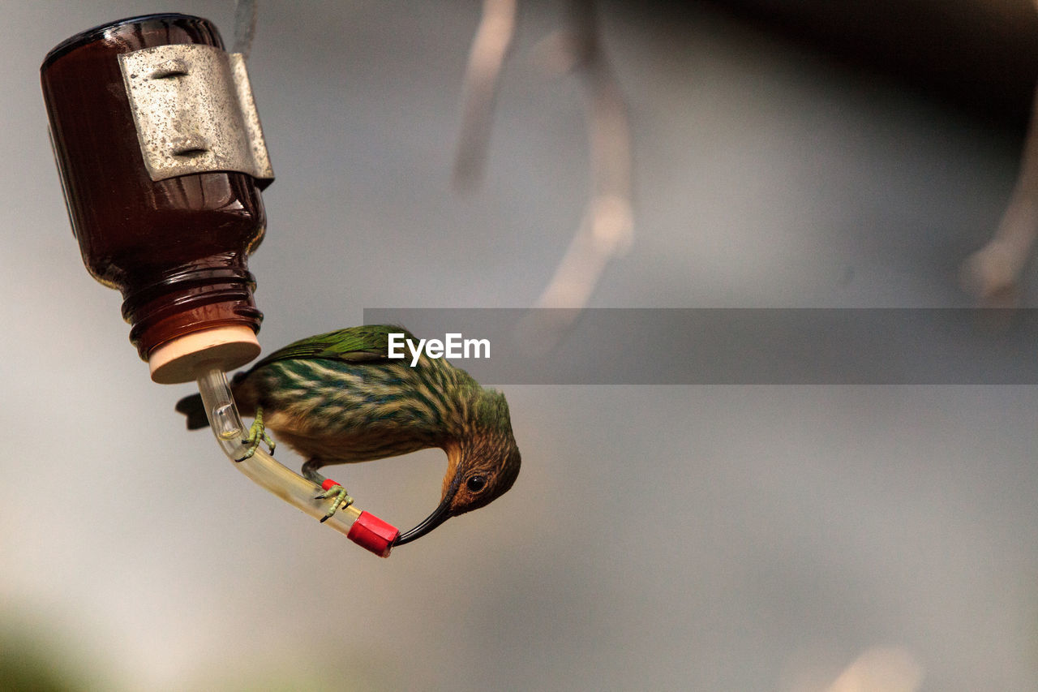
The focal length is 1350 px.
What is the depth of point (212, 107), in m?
0.328
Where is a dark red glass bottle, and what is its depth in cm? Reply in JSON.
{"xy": [147, 213], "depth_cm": 32.1}
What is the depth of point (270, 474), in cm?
33.7
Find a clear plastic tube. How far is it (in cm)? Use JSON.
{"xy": [272, 466], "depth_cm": 33.7}
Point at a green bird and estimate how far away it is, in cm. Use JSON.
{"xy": [376, 414], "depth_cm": 35.5}
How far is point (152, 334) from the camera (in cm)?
32.3
